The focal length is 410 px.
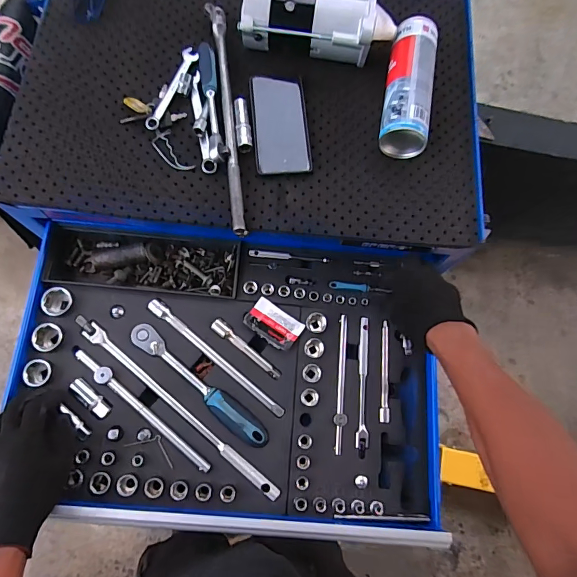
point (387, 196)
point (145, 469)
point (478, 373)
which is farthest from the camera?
point (387, 196)

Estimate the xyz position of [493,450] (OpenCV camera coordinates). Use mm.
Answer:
(195, 154, 392)

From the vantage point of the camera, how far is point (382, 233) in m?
0.58

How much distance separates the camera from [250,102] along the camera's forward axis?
616 millimetres

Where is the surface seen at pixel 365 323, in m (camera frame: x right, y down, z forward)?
(0.117, 0.053, 0.626)

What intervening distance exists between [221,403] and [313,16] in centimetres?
56.6

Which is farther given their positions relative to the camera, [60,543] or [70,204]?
[60,543]

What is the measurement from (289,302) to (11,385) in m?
0.40

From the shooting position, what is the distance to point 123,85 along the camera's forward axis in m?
0.62

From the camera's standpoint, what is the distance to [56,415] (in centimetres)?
53.3

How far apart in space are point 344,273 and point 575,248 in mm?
1404

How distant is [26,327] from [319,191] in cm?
45.6

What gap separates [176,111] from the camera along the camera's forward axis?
604mm

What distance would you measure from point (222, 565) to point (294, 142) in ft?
1.86

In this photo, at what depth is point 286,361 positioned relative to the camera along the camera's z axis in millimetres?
601

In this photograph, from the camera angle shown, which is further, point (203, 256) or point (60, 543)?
point (60, 543)

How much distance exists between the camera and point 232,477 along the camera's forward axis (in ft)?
1.81

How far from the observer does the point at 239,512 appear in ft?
1.77

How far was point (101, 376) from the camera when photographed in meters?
0.57

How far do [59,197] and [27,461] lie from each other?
337mm

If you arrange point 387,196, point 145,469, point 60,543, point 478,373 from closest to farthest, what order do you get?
point 478,373, point 145,469, point 387,196, point 60,543

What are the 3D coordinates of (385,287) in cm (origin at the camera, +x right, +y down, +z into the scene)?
(15.0, -0.1, 63.7)

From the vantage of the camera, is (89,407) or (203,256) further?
(203,256)
